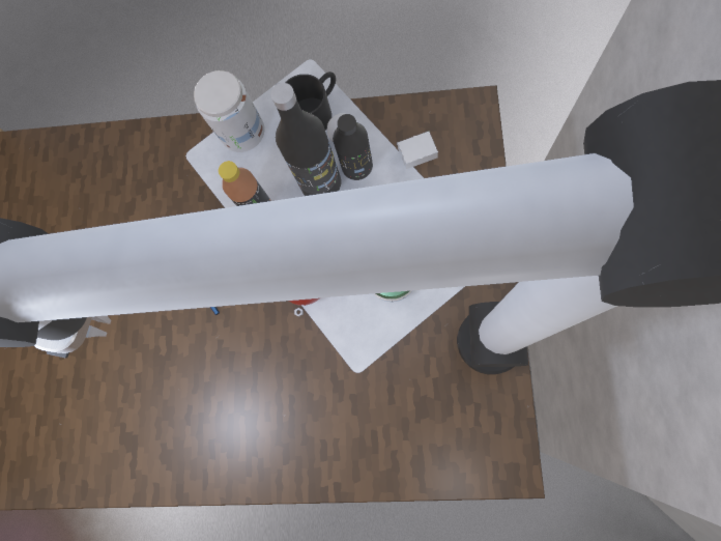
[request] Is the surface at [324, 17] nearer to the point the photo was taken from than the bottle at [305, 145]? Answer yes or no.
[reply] No.
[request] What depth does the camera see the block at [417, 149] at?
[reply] 96.2 centimetres.
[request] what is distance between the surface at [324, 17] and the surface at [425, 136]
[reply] 131.7 centimetres.
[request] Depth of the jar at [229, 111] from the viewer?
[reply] 88.9 centimetres.
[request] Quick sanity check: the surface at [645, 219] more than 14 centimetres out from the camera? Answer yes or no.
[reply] Yes.
